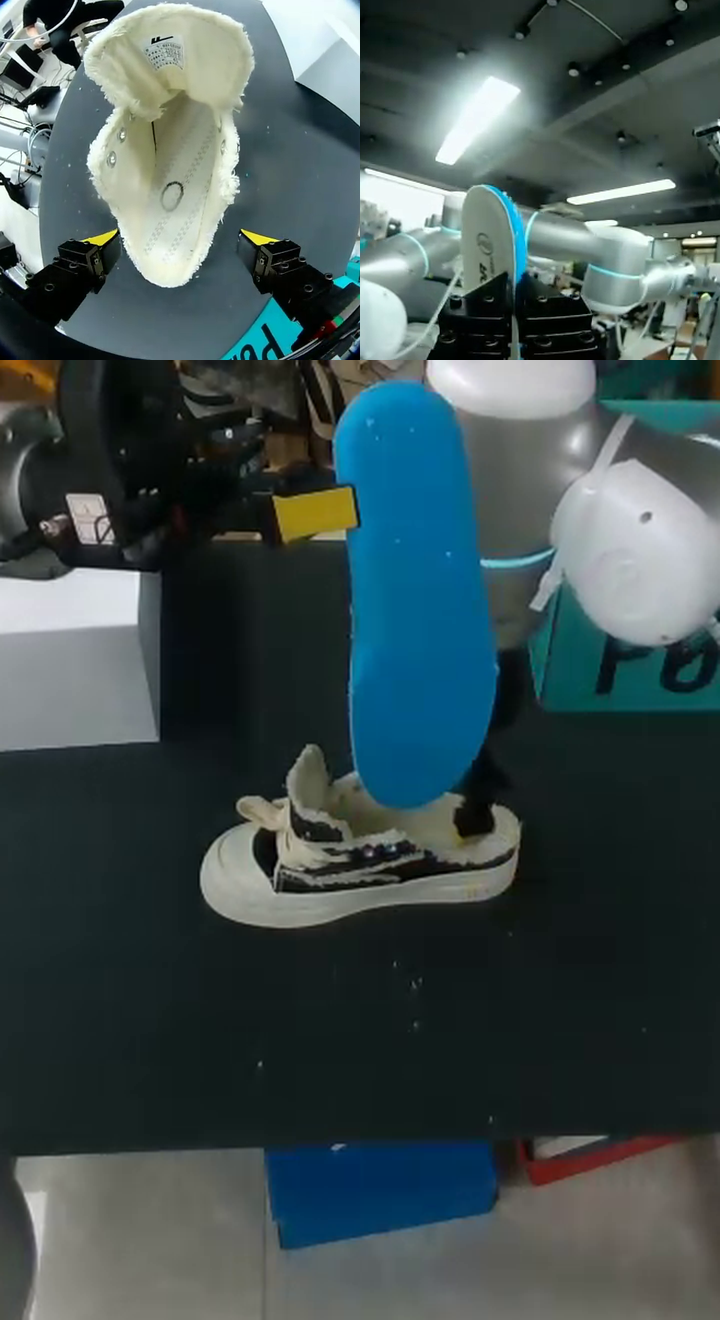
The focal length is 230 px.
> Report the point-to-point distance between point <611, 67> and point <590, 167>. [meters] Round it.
2.2 m
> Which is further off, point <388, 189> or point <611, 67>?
point <388, 189>
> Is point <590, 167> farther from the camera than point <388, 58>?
yes
